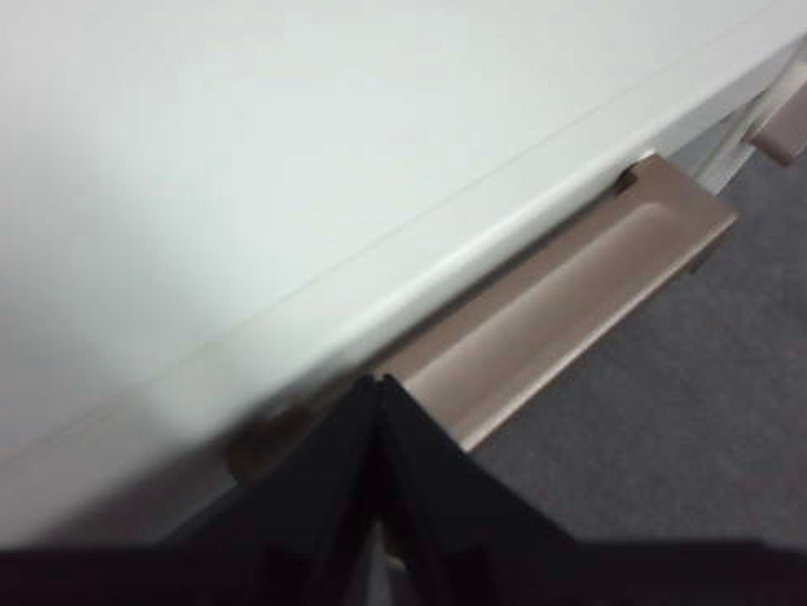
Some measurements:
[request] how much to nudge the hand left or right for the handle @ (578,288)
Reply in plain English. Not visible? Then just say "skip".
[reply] Relative to the jaws, the side-to-side position of the handle @ (578,288) is 4.4 centimeters to the right.
